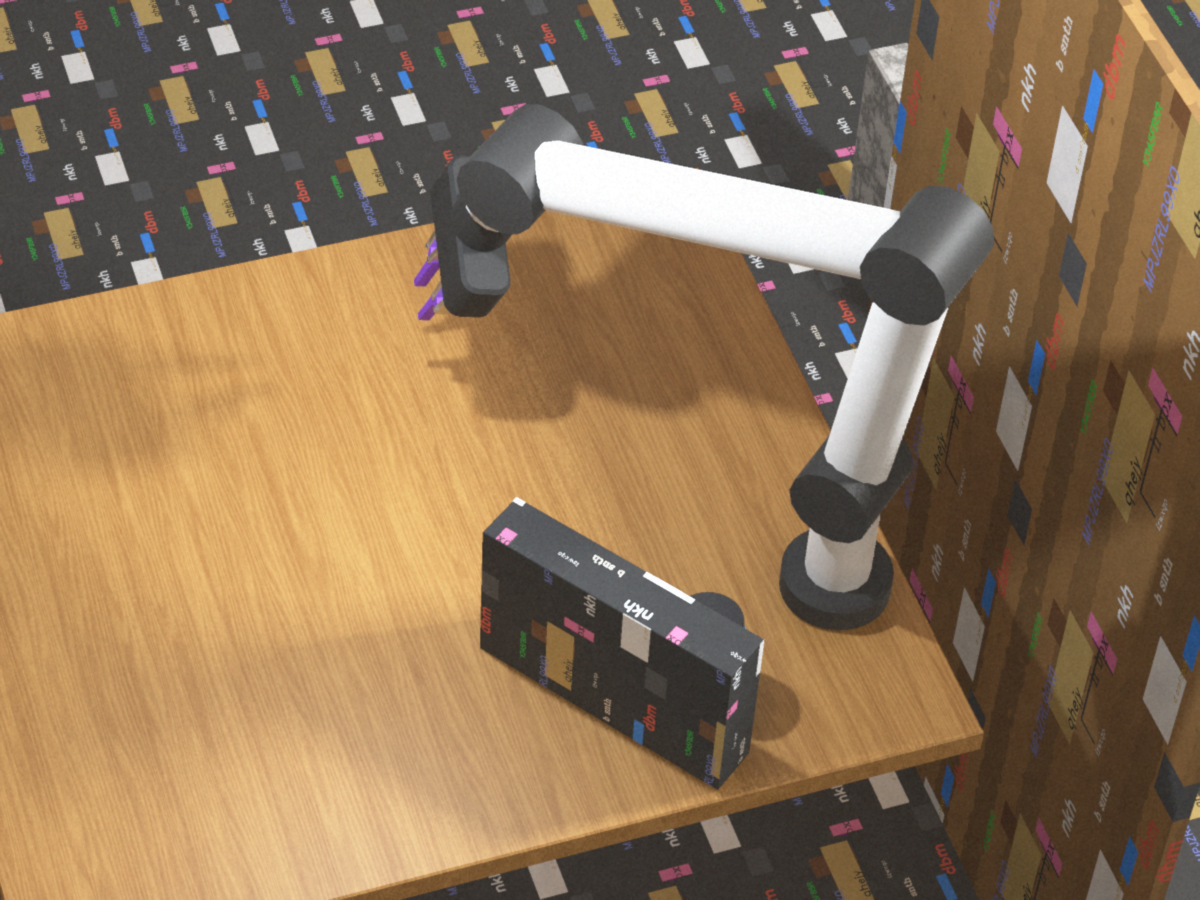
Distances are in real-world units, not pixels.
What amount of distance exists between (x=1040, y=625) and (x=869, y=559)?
0.49 meters

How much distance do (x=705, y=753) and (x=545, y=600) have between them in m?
0.21

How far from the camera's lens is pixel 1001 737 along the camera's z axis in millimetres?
3807

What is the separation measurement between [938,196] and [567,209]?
0.36 meters

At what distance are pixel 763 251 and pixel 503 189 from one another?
10.31 inches

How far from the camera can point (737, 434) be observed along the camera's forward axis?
11.043 feet

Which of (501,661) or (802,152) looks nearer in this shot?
(501,661)

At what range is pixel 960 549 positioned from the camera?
3800 millimetres

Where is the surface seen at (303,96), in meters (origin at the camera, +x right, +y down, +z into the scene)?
(-0.447, -0.533, 4.902)

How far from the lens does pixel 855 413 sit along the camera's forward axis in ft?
9.82

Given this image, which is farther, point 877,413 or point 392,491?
point 392,491

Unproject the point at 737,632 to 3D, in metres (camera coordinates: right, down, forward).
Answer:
(0.126, 0.167, 2.969)

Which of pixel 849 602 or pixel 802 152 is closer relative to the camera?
pixel 849 602

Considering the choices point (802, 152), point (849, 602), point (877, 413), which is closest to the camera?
point (877, 413)

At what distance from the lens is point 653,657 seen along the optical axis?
299.4cm

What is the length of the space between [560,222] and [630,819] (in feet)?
2.58

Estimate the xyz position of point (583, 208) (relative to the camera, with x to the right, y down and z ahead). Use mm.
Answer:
(-15, -222, 2985)

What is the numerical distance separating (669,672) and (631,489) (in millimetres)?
359

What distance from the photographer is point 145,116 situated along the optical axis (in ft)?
15.94

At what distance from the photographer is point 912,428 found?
3.87m

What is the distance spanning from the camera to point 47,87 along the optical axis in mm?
4892

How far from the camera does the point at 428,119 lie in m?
4.88

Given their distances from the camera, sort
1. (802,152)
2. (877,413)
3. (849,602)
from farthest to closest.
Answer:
1. (802,152)
2. (849,602)
3. (877,413)
